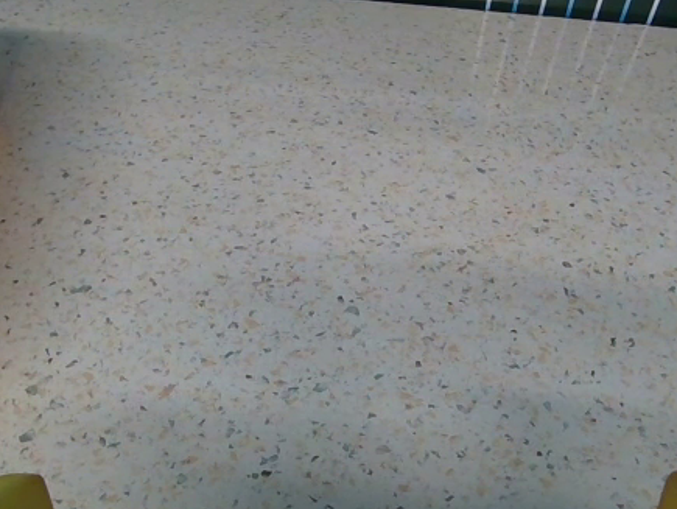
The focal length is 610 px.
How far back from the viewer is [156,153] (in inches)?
11.40

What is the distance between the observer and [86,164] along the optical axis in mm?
282

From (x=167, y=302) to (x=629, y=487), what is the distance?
0.165 m

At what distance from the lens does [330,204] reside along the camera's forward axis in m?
0.266

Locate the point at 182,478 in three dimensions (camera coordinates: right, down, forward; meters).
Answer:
(-0.045, 0.065, 0.175)

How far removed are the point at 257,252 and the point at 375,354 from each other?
6.6 cm

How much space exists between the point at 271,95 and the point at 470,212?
0.432ft

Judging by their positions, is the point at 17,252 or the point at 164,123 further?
the point at 164,123

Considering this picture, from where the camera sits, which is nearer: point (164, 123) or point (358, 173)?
point (358, 173)

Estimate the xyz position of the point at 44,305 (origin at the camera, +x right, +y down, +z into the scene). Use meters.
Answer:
(-0.107, 0.019, 0.221)

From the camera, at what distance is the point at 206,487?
173mm

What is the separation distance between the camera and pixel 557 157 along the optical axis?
0.973 ft

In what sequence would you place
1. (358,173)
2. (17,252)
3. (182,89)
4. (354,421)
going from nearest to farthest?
(354,421) < (17,252) < (358,173) < (182,89)

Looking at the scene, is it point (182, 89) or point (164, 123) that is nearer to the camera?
point (164, 123)

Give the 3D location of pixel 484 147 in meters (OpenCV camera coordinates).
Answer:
(0.072, -0.053, 0.301)

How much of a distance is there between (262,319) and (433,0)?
304 mm

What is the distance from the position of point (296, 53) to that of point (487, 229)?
17.5 centimetres

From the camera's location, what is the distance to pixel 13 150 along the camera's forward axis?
0.288 metres

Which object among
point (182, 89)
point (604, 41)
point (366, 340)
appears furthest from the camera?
point (604, 41)

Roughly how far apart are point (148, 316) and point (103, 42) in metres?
0.222

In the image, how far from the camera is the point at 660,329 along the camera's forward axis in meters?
0.221

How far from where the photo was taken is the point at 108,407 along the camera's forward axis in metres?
0.192

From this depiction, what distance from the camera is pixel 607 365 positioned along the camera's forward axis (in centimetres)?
20.9
